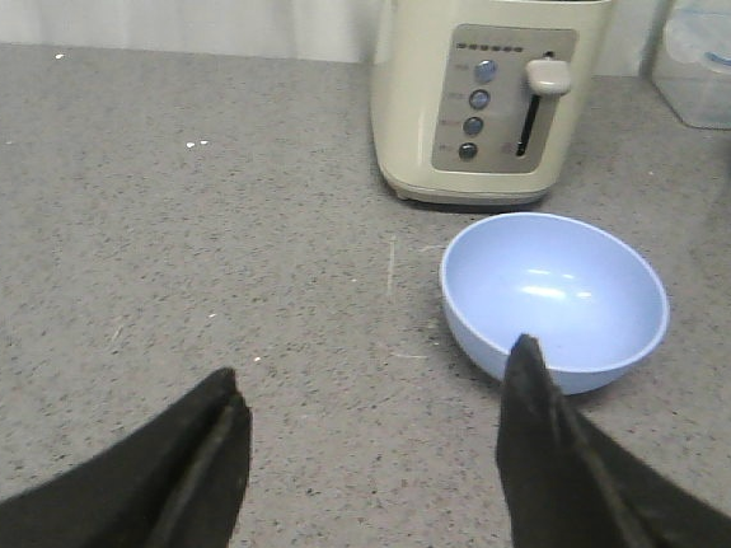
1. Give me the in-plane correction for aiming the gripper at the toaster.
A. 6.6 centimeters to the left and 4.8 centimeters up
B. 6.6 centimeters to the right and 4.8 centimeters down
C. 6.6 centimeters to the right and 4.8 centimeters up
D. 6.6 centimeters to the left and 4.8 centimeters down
C. 6.6 centimeters to the right and 4.8 centimeters up
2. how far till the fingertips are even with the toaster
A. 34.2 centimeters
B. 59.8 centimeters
A. 34.2 centimeters
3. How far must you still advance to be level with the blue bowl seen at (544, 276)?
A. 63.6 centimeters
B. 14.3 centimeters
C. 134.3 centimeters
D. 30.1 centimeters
D. 30.1 centimeters
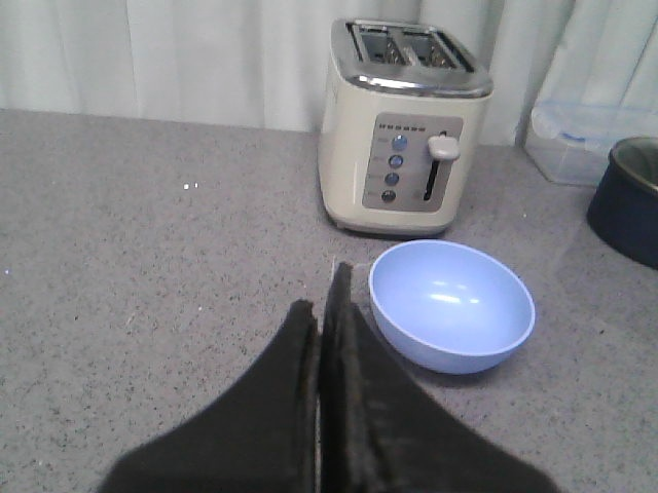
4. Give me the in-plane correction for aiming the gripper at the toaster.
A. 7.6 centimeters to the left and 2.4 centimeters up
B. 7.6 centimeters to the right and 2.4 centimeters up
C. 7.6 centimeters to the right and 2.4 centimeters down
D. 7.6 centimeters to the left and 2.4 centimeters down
B. 7.6 centimeters to the right and 2.4 centimeters up
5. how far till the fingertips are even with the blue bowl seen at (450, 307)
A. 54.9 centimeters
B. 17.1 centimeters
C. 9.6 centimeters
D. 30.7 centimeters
D. 30.7 centimeters
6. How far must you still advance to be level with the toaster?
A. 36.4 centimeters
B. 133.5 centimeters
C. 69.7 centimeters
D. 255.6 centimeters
A. 36.4 centimeters
